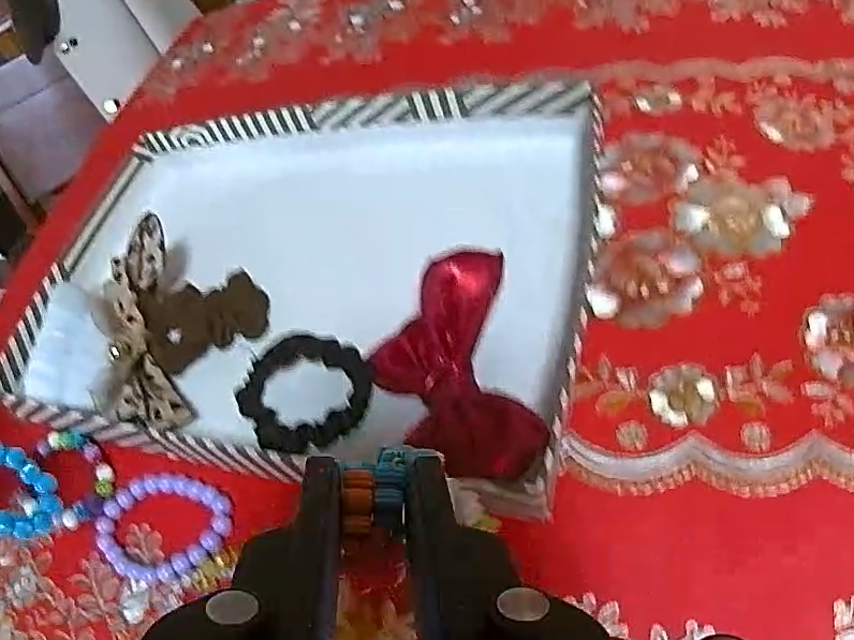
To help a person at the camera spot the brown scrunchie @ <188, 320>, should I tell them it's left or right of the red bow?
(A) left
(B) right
(A)
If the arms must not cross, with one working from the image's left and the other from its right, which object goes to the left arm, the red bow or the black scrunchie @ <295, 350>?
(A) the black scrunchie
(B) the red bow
(A)
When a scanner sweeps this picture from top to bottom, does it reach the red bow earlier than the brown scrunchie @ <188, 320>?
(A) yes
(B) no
(B)
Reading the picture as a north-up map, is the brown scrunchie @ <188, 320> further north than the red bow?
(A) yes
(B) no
(A)
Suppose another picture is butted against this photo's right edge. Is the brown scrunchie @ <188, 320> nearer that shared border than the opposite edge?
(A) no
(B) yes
(A)
